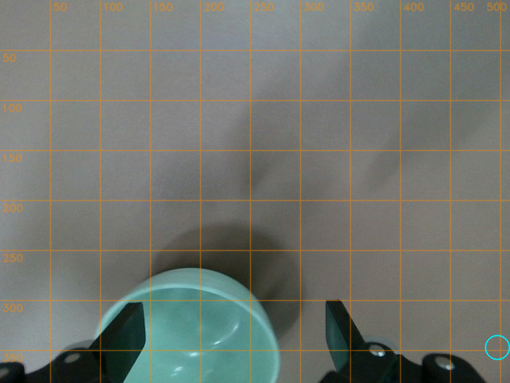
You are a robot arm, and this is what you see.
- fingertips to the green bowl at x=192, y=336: 108 mm
